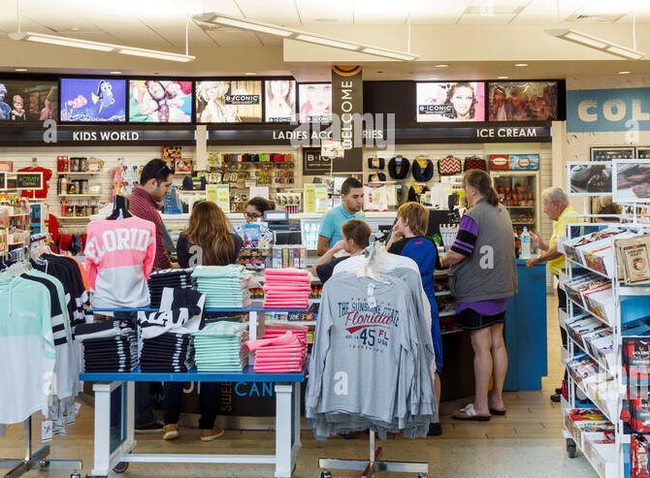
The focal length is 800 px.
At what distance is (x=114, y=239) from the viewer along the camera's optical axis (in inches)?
195

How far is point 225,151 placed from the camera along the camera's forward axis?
13.1 meters

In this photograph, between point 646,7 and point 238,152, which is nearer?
point 646,7

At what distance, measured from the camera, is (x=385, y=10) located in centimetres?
987

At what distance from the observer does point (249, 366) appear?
483cm

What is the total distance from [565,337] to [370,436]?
1477 millimetres

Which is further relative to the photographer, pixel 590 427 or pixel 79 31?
pixel 79 31

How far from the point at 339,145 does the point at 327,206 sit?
121 inches

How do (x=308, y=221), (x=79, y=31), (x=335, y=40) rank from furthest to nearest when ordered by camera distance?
(x=79, y=31)
(x=335, y=40)
(x=308, y=221)

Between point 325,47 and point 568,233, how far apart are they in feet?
19.3

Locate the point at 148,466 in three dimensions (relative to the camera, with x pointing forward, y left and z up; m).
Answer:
(5.17, 1.10, -1.42)

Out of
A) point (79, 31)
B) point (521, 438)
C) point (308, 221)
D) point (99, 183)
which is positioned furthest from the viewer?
point (99, 183)

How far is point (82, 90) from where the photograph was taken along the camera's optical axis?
12987 millimetres

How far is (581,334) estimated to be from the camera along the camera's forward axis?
4.78 metres

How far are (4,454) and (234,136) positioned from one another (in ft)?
26.5

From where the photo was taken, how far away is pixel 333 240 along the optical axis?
20.5 ft

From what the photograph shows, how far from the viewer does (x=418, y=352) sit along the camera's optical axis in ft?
14.8

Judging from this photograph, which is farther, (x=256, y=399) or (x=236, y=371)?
(x=256, y=399)

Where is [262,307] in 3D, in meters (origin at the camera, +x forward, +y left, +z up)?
(4.91, 0.38, -0.41)

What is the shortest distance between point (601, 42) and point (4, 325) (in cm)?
745

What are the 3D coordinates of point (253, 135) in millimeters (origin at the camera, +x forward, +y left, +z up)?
(12874, 1153, 1685)

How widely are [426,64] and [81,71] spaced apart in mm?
5536

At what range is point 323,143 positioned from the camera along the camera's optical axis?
10.9m
